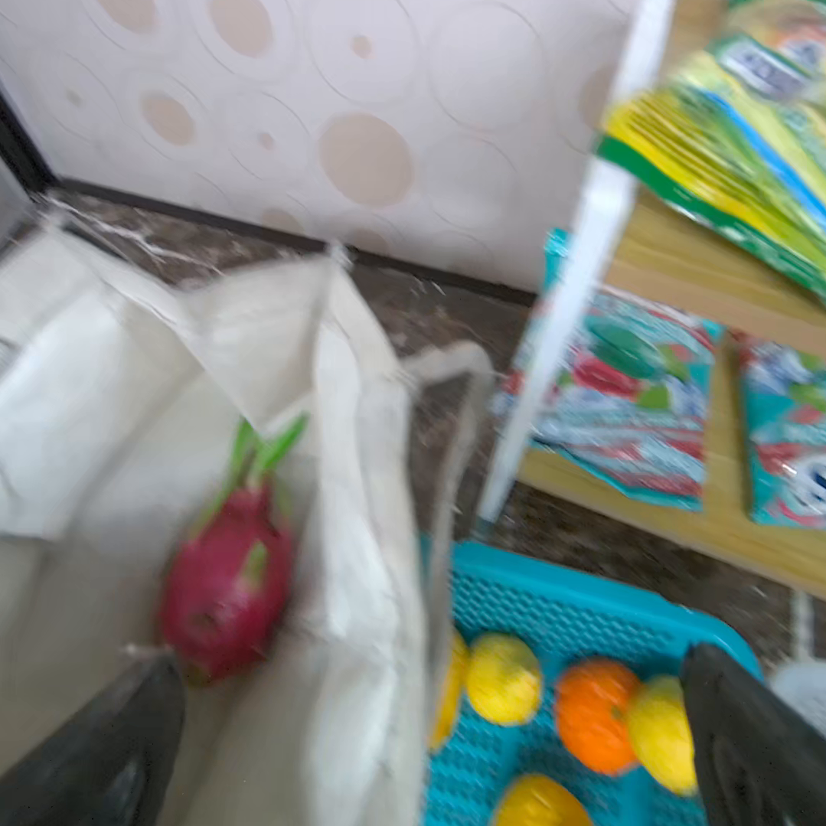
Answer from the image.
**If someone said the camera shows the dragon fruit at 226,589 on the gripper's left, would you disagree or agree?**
agree

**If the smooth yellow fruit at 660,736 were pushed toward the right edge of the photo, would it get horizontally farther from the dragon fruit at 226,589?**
yes

